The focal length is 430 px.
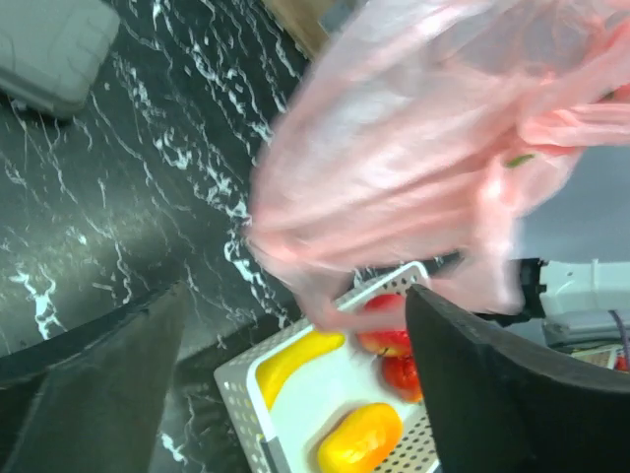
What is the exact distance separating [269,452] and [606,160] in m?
0.763

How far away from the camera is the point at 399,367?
1.753ft

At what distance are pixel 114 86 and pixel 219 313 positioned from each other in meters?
0.255

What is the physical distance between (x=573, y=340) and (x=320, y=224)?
2.968 feet

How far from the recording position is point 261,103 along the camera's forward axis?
554 mm

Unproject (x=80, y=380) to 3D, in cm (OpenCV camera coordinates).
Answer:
(-4.5, 2.7, 7.8)

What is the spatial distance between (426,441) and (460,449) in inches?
18.27

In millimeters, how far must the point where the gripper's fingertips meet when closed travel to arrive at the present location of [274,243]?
38

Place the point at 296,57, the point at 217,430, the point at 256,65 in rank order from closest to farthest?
the point at 217,430 < the point at 256,65 < the point at 296,57

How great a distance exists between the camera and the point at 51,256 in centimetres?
34.7

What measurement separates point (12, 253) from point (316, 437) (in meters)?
0.350

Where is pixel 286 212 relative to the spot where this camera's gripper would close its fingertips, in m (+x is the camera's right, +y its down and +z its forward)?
(-0.004, -0.029, 0.029)

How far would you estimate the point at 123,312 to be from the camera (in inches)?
4.23

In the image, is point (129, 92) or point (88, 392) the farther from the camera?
point (129, 92)

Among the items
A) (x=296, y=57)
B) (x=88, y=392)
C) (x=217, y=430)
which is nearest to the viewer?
(x=88, y=392)

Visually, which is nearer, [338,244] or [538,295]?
[338,244]

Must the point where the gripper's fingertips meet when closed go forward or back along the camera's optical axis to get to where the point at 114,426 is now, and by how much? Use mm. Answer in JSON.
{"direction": "back", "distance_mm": 56}

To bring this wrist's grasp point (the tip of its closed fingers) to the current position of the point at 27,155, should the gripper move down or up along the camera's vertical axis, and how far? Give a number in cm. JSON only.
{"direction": "up", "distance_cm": 8.9}

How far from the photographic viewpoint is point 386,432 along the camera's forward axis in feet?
1.564

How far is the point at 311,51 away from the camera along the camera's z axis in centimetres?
63.9

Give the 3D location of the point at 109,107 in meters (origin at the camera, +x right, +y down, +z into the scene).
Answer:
(-0.204, -0.128, 0.415)

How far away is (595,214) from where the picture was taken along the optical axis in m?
0.817

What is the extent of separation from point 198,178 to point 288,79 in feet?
0.759

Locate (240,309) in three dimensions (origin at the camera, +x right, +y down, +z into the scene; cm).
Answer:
(-8.0, 7.8, 45.2)

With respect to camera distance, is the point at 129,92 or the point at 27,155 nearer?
the point at 27,155

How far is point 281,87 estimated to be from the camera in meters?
0.586

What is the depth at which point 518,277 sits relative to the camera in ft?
2.028
